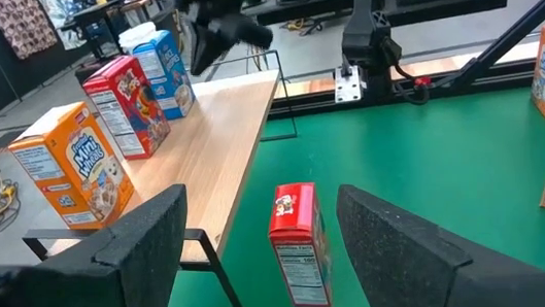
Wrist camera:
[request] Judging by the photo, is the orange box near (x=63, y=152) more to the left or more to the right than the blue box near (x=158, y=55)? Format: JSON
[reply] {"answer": "left"}
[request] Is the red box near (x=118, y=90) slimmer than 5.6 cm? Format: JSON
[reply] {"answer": false}
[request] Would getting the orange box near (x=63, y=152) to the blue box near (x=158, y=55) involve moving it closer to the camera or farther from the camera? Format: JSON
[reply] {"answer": "farther"}
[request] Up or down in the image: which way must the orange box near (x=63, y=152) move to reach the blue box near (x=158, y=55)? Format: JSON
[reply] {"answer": "up"}
